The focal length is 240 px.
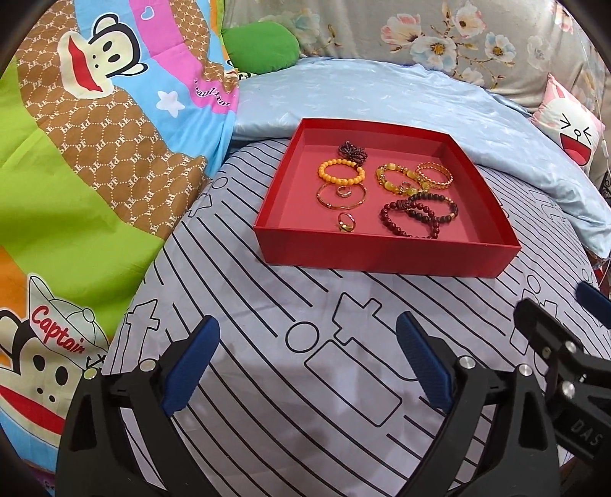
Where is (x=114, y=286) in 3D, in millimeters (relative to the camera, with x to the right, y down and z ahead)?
(-225, 44, 207)

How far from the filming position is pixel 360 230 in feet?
0.777

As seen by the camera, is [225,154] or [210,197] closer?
[210,197]

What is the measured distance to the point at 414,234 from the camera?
0.750 ft

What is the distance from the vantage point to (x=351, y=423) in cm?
12.8

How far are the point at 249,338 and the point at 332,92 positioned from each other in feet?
1.726

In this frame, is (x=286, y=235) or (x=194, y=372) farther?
(x=286, y=235)

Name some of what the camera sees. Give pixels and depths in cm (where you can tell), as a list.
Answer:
- yellow stone bracelet (401, 178)
- gold chain bracelet (434, 175)
- orange beaded bracelet (341, 172)
- shallow red cardboard tray (386, 254): 18.1 cm
- thin gold bangle (341, 195)
- small gold ring (346, 222)

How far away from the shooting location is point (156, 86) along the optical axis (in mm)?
272

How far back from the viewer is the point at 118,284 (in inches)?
8.30

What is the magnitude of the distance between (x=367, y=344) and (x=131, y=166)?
35.8 centimetres

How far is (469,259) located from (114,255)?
0.375 meters

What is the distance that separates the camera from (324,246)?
0.184m

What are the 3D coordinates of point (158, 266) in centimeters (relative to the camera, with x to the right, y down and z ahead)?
(-15.9, 1.9, 21.9)

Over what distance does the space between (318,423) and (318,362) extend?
47 mm

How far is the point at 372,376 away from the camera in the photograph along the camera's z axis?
14.8cm

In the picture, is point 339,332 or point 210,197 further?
point 210,197

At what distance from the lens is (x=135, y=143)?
24.9 cm
